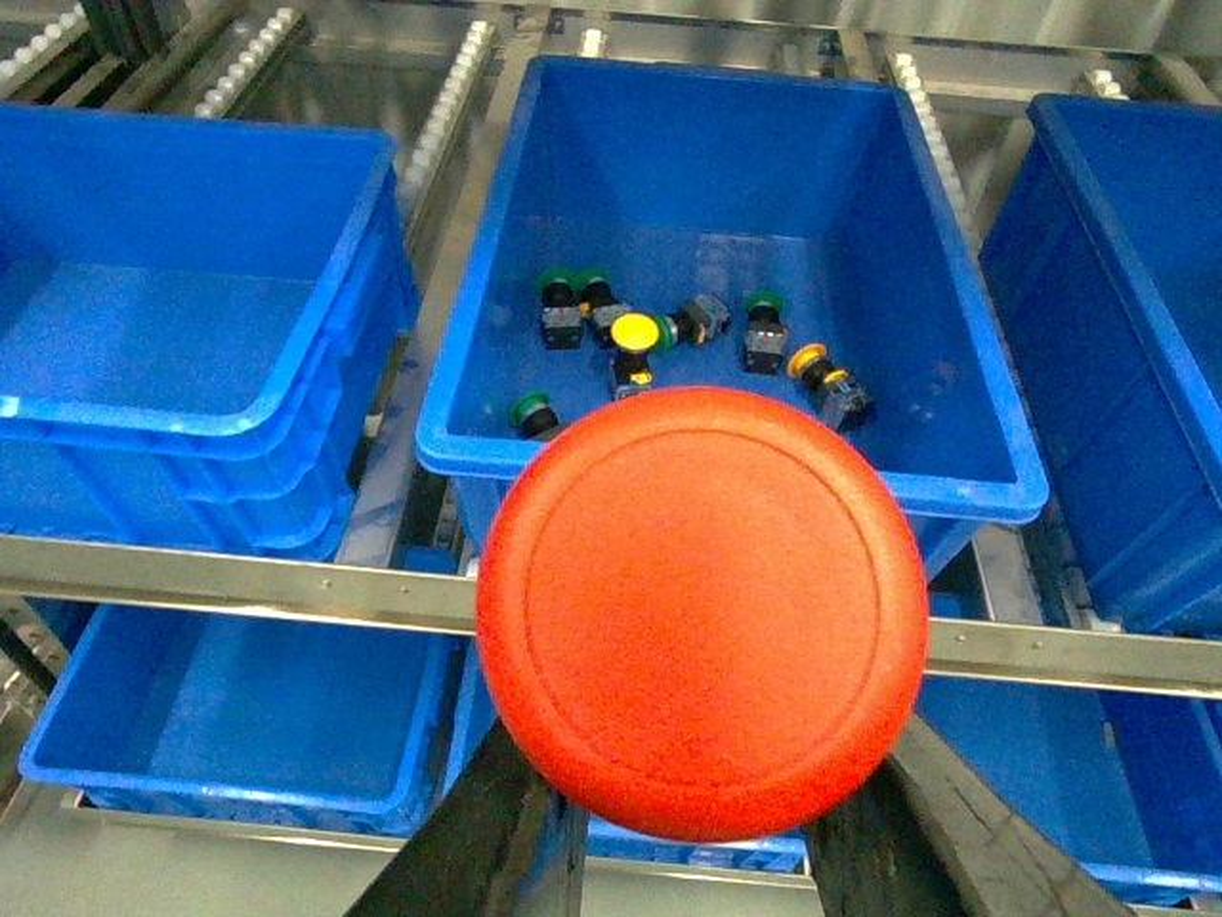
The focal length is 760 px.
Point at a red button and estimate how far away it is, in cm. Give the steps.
Pixel: (699, 610)
Opposite edges: (701, 386), (701, 841)
Span in pixels = 841 - 386 = 455 px
Physical span ≈ 3.9 cm
Distance from the camera = focal length · physical span / span in pixels = 760 · 3.9 / 455 = 6.5 cm
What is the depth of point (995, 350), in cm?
47.5
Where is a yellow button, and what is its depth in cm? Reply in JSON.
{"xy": [634, 333], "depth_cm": 64.3}
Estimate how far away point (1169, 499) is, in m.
0.45
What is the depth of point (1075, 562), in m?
0.54
